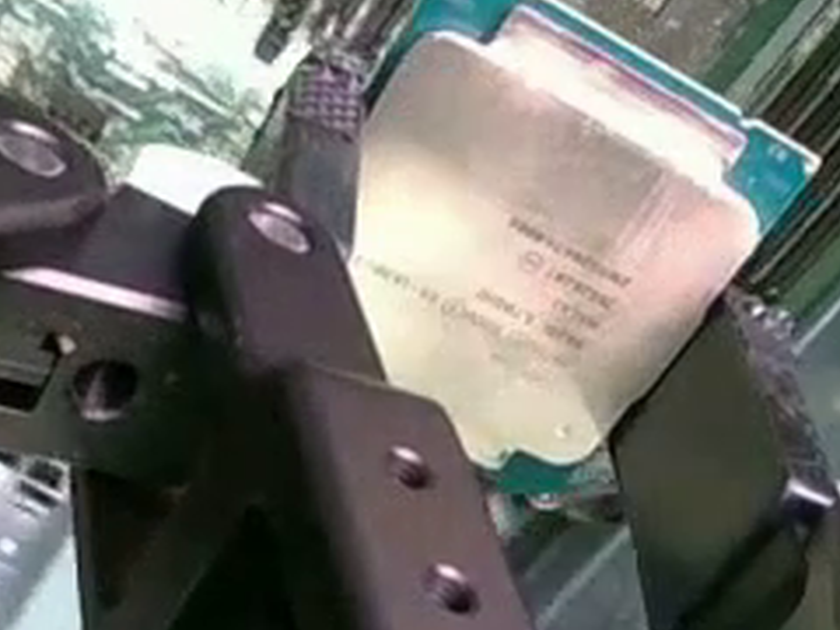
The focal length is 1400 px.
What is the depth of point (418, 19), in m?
0.136
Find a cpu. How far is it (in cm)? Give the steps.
Position in the image: (586, 204)
Edge pixels: (357, 137), (686, 337)
Apparent span = sqrt((686 - 357)**2 + (337 - 137)**2) = 385 px
Physical span ~ 4.2 cm
Depth = focal length * physical span / apparent span = 1400 * 4.2 / 385 = 15.3 cm
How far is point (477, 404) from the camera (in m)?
0.155
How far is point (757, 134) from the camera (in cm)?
14.4
